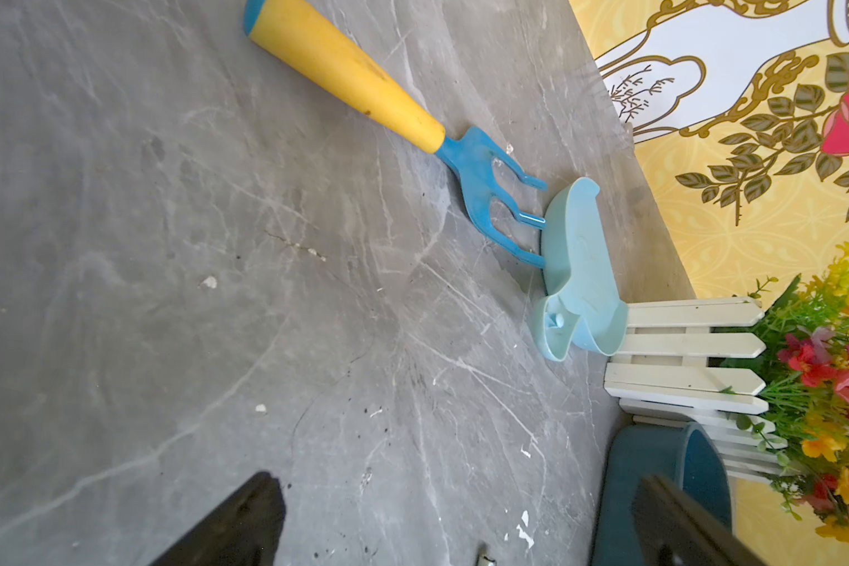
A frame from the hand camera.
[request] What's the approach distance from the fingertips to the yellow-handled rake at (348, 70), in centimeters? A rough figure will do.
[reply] 13 cm
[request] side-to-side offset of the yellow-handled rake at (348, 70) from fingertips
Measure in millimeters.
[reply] 47 mm to the left
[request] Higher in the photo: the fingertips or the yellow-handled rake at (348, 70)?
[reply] the yellow-handled rake at (348, 70)
